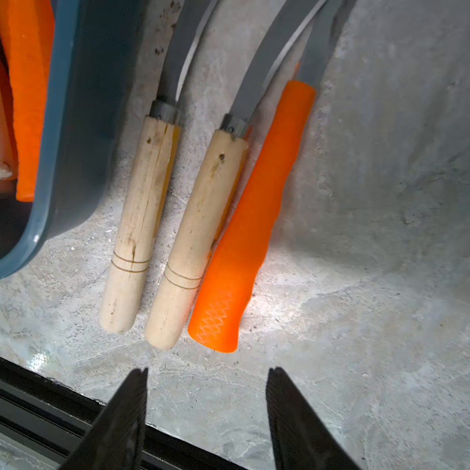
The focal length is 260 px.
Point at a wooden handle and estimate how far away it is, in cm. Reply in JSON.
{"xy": [219, 170], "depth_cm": 13.6}
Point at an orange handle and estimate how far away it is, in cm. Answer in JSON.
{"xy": [224, 296], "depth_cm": 14.9}
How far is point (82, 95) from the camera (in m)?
0.105
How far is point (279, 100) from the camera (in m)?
0.136
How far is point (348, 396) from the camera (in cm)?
16.5
